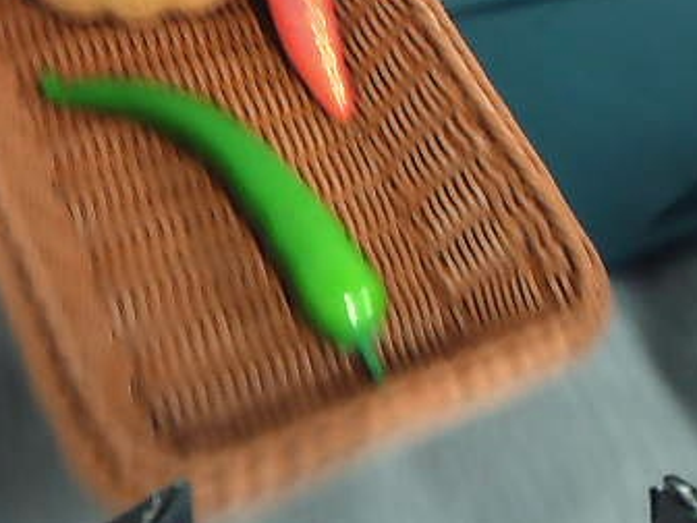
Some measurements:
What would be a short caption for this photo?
Green pepper in a woven basket
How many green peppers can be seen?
There is one green pepper.
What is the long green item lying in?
It is lying in a brown wicker basket.
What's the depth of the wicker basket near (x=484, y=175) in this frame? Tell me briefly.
Roughly 36.9cm.
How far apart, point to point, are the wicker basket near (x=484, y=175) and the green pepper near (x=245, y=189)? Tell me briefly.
Roughly 9.2cm in a straight line.
